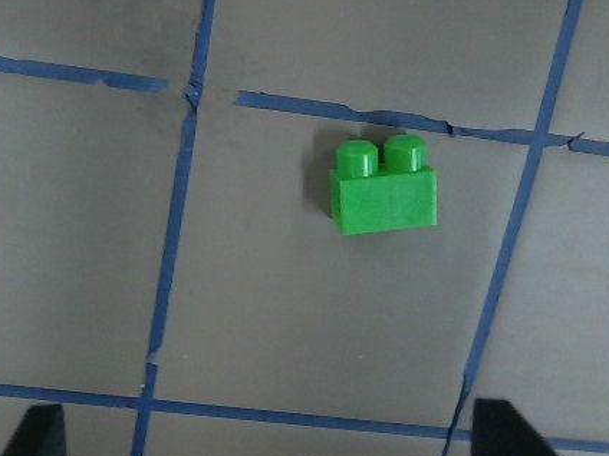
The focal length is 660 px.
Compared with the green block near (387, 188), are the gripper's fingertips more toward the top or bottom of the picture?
bottom
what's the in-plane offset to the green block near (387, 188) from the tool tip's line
right 9.7 cm; up 2.6 cm
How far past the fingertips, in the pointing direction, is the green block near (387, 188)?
27.2 cm
